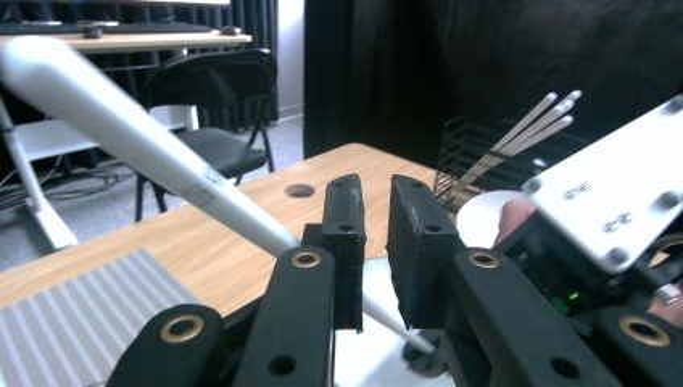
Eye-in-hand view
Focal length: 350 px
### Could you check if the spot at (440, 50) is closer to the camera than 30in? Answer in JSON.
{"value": false}

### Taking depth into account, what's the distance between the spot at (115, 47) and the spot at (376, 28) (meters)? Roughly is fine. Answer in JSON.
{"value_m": 1.04}

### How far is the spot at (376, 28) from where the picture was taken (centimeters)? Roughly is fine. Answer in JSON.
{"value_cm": 157}

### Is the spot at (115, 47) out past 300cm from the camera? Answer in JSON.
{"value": false}

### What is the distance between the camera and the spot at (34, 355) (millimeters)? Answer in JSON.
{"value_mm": 301}

